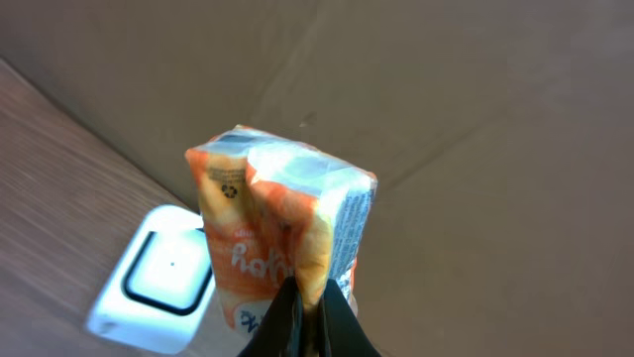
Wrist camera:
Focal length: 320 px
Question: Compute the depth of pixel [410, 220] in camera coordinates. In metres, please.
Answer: Around 0.301 meters

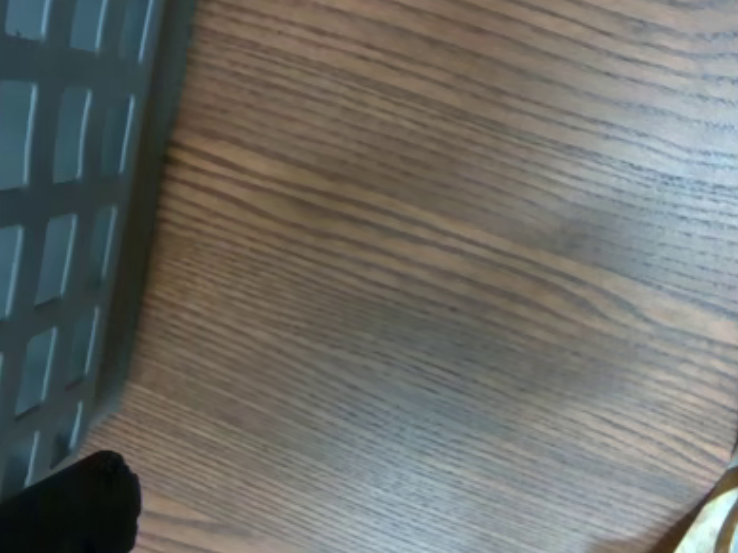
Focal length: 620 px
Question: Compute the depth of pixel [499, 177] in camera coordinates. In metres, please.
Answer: Around 0.226 meters

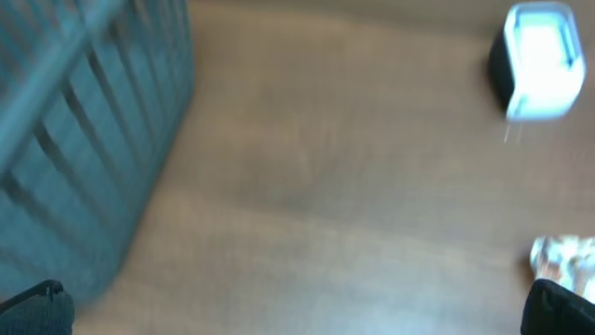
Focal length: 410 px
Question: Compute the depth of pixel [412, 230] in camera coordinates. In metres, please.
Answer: Around 0.479 meters

